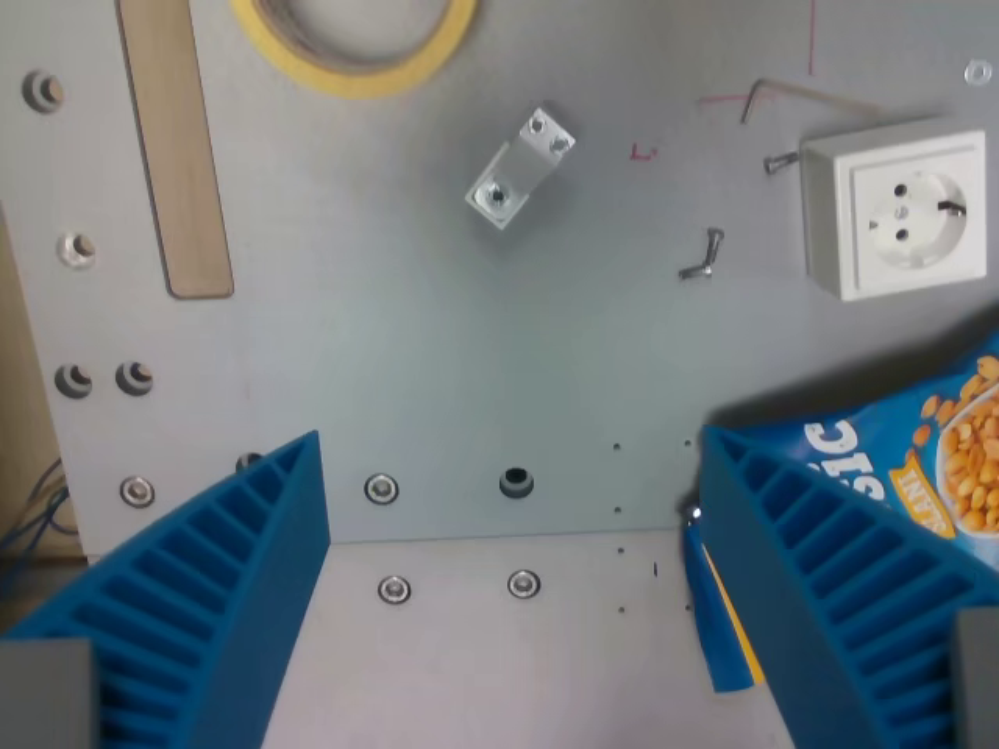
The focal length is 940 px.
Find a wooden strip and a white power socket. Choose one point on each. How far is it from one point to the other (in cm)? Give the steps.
Wooden strip: pixel (158, 30), depth ≈ 40.7 cm
White power socket: pixel (893, 194), depth ≈ 40.2 cm
Offset in the image plane ≈ 32.1 cm
Depth offset = 40.7 - 40.2 = 0.5 cm
Distance = √(offset in the image plane² + depth offset²) = √(32.1² + 0.5²) = 32.1 cm
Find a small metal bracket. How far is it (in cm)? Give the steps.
Position in the image: (525, 159)
Opposite edges: (480, 213), (557, 123)
Size in the image = √((557 - 480)² + (213 - 123)²) = 118 px
Actual size ≈ 5.2 cm
Distance = focal length × actual size / size in the image = 940 × 5.2 / 118 = 41.4 cm
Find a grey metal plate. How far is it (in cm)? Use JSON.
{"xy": [453, 351], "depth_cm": 46.1}
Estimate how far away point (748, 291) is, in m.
0.45
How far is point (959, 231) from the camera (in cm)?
39.4
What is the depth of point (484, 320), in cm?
45.6
